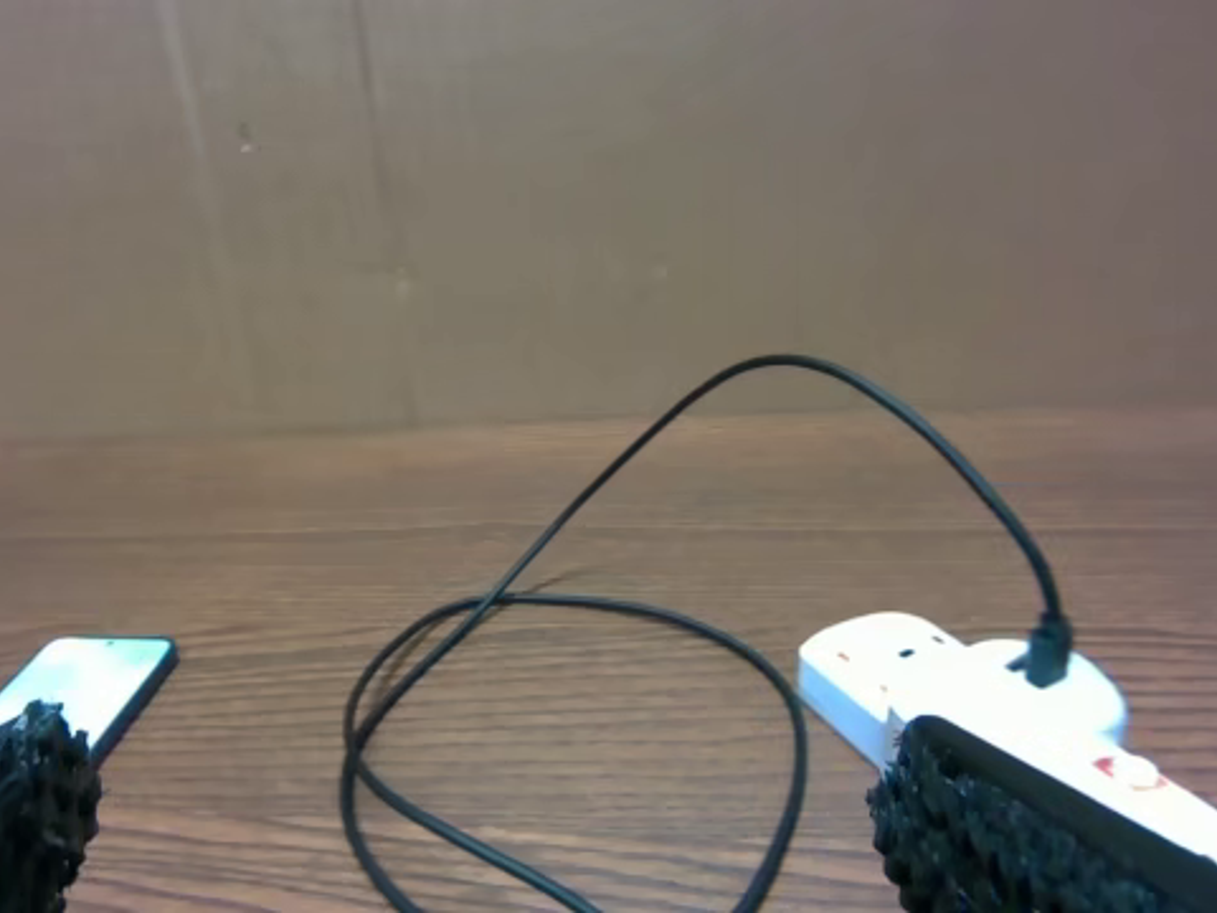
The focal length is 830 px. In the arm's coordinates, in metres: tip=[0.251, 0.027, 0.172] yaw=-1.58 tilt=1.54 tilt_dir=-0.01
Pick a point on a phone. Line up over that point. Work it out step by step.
Phone: at (95, 675)
Spot straight below the gripper: below the picture
Offset right in the picture ≈ -0.215 m
Offset up in the picture ≈ 0.239 m
Picture right, in the arm's axes = (cos(yaw), sin(yaw)) = (cos(-1.58), sin(-1.58)) = (-0.009, -1.000)
Picture up, in the arm's axes = (-sin(yaw), cos(yaw)) = (1.000, -0.009)
Move = offset right × picture right + offset up × picture up = -0.215 × (-0.009, -1.000) + 0.239 × (1.000, -0.009) = (0.241, 0.213) m
Goal = tip + move = (0.251, 0.027) + (0.241, 0.213) = (0.492, 0.240) m
Distance to move = √(0.241² + 0.213²) = 0.322 m
Lined up before moving (within 0.02 m)? 0.322 ≥ 0.02, so no
